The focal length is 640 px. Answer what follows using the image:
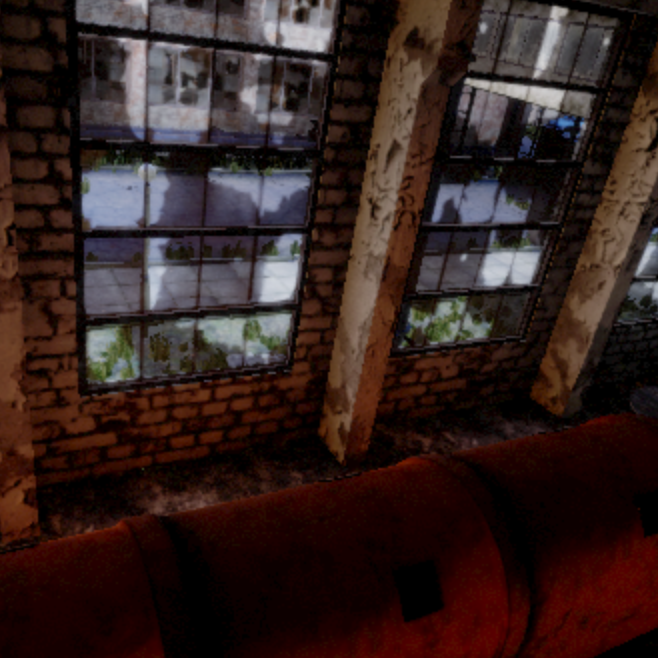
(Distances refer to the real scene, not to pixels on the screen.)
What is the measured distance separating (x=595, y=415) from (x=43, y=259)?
9.79 meters

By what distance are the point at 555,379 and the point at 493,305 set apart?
19.8 feet

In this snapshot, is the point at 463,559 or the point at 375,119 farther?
the point at 375,119

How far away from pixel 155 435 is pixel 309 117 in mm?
22835

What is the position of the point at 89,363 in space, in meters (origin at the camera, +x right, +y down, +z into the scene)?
(-4.44, 0.64, 11.76)

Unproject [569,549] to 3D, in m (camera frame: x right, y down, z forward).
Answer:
(2.29, 2.11, 6.10)

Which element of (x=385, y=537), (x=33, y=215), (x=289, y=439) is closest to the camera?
(x=385, y=537)

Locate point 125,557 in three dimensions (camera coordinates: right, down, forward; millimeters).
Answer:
(-1537, 1722, 4753)

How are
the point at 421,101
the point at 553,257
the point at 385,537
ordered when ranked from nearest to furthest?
the point at 385,537, the point at 421,101, the point at 553,257

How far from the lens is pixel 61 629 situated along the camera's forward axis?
420 cm

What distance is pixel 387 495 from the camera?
5.85 metres

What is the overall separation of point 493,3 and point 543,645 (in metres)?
22.7

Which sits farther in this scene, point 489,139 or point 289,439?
point 489,139

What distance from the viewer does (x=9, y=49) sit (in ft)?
19.1

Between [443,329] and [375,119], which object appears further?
[443,329]

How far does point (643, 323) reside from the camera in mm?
12733

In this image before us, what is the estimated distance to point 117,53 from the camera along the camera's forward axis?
46.4 meters

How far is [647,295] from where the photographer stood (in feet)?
60.7

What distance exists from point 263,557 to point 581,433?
168 inches

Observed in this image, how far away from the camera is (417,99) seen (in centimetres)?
711

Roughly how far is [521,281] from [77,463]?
14.7m

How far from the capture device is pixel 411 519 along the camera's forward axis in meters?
5.64

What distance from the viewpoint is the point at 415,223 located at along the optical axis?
7878 millimetres
